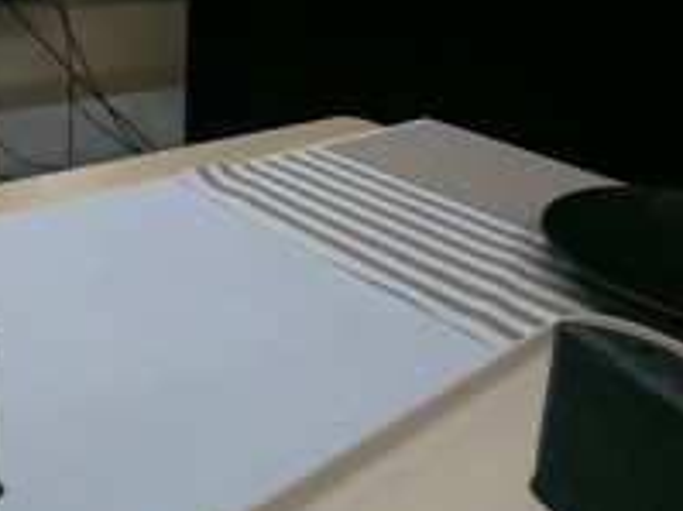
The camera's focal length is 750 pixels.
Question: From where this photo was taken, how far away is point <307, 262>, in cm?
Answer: 45.0

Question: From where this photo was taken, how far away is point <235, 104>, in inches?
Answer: 52.7

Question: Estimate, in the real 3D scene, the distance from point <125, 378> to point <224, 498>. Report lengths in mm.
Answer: 83

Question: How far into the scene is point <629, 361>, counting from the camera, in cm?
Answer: 9.4

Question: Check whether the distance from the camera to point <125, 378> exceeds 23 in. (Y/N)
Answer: N.

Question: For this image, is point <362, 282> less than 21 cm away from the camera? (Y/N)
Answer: N.

